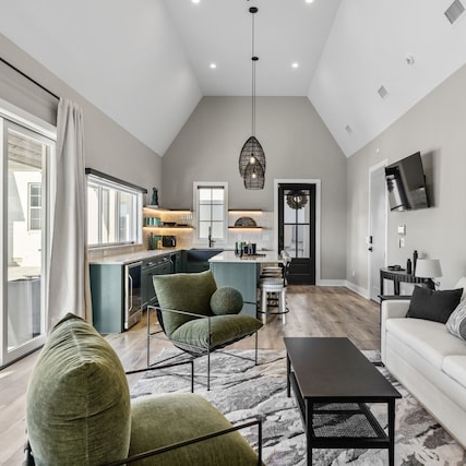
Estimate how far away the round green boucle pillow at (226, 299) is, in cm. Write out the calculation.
Opposite edges: (209, 301), (243, 301)
True size ≈ 30.4 cm
Apparent size = 243 - 209 = 34 px
Focal length ≈ 370 px
Distance from the camera = focal length · true size / apparent size = 370 · 30.4 / 34 = 330.8 cm
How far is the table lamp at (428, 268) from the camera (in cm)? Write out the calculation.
Opposite edges: (414, 271), (441, 271)
True size ≈ 27.6 cm
Apparent size = 441 - 414 = 27 px
Distance from the camera = focal length · true size / apparent size = 370 · 27.6 / 27 = 378.2 cm
